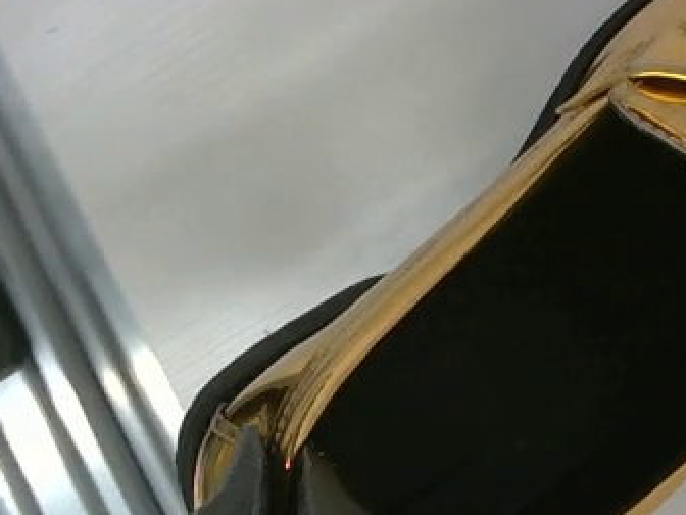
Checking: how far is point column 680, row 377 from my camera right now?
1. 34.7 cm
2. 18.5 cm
2.
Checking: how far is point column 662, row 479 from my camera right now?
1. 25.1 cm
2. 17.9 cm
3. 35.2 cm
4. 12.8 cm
2.
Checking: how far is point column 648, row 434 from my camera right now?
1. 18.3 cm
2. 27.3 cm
1.
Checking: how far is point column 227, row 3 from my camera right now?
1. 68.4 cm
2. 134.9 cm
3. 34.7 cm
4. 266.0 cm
3.
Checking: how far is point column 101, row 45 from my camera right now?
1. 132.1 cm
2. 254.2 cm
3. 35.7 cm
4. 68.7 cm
3.
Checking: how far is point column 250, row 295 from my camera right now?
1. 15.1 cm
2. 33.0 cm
2.
